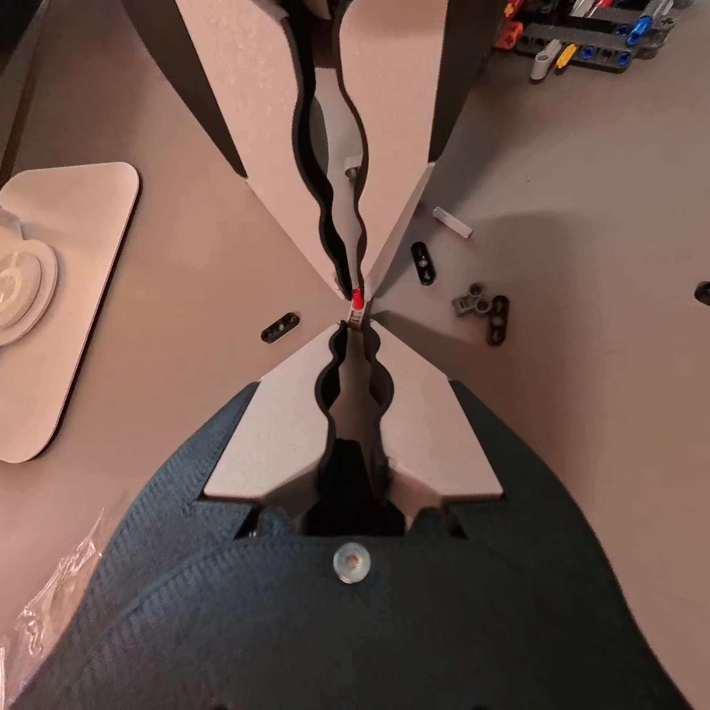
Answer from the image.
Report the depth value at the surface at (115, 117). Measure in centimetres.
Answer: 25.4
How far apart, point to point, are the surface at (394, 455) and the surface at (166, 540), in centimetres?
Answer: 4.8
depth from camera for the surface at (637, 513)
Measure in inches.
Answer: 4.3
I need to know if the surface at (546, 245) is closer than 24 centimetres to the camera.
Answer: Yes
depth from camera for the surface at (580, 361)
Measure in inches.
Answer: 5.0
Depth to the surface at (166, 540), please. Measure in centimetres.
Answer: 5.6
